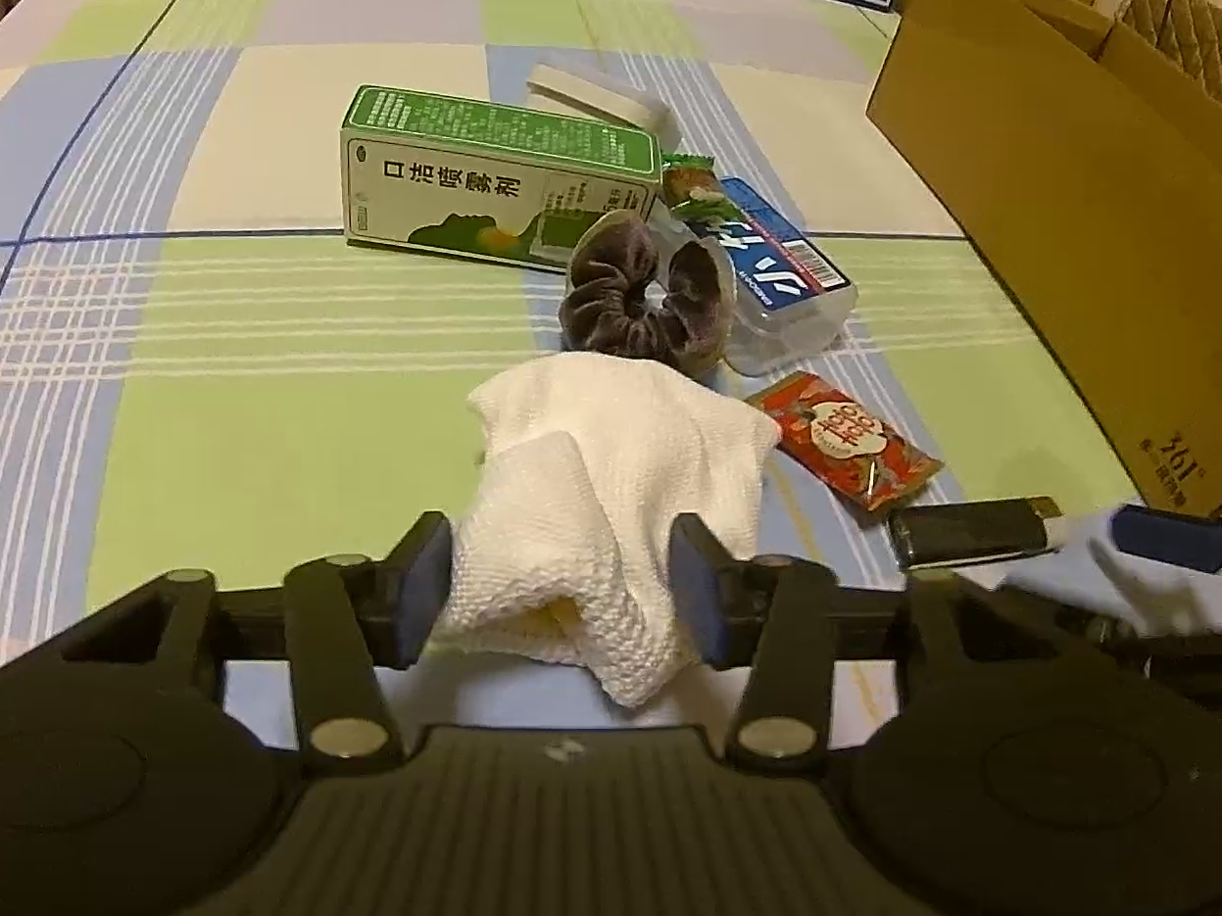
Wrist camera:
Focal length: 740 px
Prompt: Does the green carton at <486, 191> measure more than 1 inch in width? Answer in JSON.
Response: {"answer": true}

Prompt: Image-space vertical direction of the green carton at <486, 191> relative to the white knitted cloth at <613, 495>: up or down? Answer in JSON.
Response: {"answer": "up"}

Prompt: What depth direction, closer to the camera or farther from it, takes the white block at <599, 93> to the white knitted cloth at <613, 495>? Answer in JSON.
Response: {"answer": "closer"}

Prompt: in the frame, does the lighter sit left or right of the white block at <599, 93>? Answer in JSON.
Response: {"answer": "right"}

